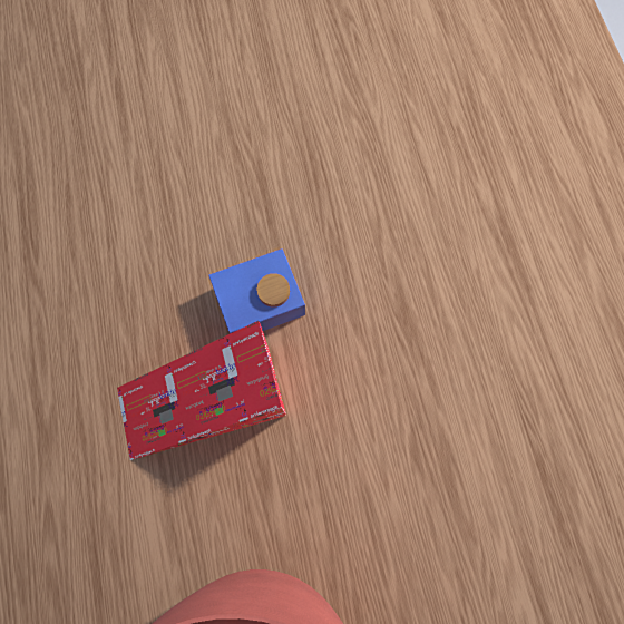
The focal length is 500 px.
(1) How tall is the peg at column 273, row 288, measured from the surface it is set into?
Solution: ~7 millimetres
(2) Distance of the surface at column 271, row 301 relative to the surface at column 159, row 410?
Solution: ~118 millimetres
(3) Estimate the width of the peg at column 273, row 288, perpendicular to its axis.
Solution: ~26 millimetres
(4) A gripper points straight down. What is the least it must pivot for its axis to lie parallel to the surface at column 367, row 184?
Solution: ~90 deg
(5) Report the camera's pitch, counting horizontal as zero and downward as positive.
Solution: ~75 deg
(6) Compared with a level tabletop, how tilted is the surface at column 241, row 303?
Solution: ~0 deg
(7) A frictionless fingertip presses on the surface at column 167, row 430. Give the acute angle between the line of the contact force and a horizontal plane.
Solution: ~55 deg
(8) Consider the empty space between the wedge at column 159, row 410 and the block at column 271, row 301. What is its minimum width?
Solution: ~11 millimetres
